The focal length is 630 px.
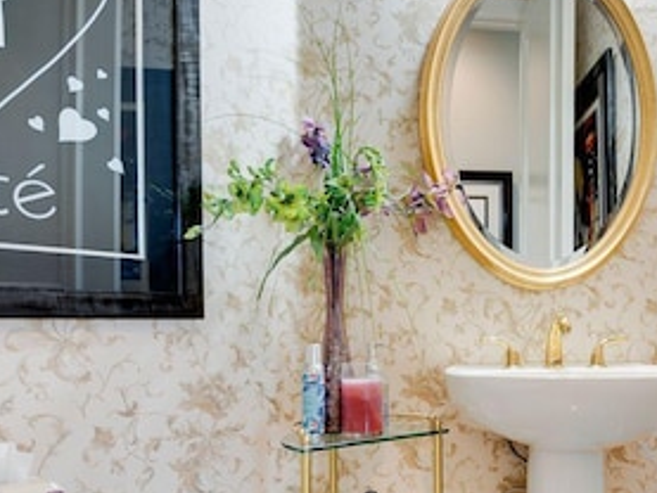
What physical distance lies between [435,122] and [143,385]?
880 millimetres

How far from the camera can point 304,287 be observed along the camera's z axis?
152cm

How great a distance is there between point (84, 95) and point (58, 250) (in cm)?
26

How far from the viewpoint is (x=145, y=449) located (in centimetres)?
119

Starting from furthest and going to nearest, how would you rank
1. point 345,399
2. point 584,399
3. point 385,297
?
point 385,297, point 345,399, point 584,399

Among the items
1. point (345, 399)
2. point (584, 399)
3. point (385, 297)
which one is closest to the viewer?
point (584, 399)

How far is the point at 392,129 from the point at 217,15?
1.47 feet

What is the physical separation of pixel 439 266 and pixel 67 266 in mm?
788

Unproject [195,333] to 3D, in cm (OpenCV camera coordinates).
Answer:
(-24, 17, 129)

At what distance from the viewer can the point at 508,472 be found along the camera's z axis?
1.48 meters

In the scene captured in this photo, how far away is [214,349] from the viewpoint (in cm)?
131

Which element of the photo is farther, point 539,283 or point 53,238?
point 539,283

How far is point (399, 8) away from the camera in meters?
1.63

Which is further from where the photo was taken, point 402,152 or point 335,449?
point 402,152

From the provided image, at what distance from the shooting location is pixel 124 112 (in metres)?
1.24

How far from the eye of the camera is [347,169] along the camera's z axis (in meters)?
1.47

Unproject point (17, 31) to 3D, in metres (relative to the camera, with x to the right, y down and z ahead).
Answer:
(-0.45, -0.31, 1.15)

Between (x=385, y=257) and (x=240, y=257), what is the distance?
1.16 feet

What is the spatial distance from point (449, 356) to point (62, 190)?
86 cm

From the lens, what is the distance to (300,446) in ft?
3.96

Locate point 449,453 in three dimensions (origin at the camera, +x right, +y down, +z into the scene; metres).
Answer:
(0.30, 0.52, 1.50)

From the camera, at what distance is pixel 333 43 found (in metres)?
1.61

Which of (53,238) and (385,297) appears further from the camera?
(385,297)
